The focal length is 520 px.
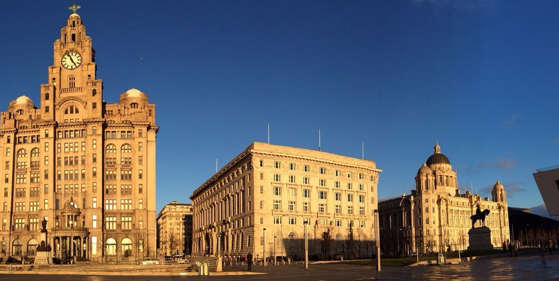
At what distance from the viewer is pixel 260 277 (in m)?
42.2

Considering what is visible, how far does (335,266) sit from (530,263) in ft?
72.7

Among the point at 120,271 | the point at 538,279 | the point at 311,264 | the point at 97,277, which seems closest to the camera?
the point at 538,279

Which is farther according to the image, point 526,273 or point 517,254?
point 517,254

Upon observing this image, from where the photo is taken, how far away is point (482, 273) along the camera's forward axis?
1398 inches

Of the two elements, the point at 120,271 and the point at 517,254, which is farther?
the point at 517,254

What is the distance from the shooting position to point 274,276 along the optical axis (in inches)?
1701

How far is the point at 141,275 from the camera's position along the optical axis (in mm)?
47278

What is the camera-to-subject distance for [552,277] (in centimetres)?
2739

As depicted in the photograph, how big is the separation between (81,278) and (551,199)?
65694mm

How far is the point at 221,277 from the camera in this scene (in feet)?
146

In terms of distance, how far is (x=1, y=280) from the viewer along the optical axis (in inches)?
1472

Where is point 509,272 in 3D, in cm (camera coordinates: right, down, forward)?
(1520, 875, 3398)

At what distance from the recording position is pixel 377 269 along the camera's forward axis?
4727 centimetres

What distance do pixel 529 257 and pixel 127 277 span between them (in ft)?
148

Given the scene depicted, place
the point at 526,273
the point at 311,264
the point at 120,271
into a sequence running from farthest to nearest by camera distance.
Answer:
the point at 311,264
the point at 120,271
the point at 526,273

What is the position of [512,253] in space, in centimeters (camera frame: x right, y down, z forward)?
(3057, 1480, 6757)

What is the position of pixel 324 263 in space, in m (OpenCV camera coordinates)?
(6.43, 17.72, 74.01)

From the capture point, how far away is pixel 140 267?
183 feet

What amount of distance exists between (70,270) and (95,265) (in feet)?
8.72

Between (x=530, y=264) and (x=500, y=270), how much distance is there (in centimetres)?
714

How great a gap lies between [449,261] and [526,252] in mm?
25649
